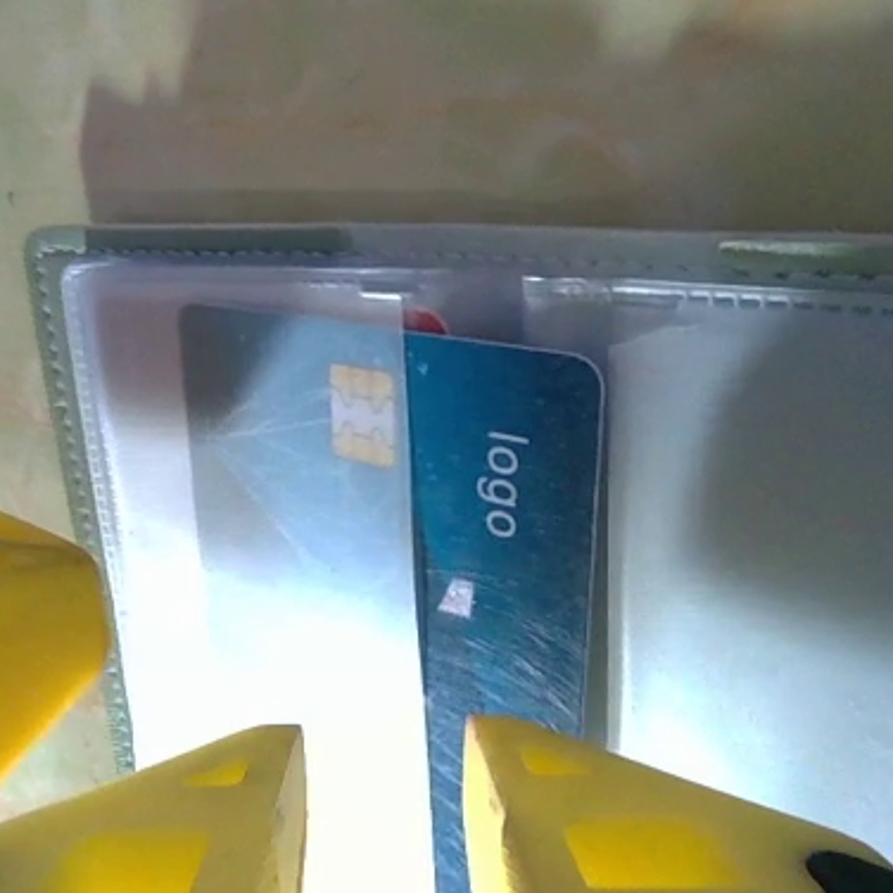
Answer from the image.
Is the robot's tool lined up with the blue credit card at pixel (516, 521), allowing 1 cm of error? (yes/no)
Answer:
No
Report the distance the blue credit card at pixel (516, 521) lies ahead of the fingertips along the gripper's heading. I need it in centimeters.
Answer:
1.2
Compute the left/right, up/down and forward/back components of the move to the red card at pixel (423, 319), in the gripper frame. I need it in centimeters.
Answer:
right: 0.4, up: 4.0, forward: 2.0
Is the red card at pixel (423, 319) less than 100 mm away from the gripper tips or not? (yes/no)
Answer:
Yes
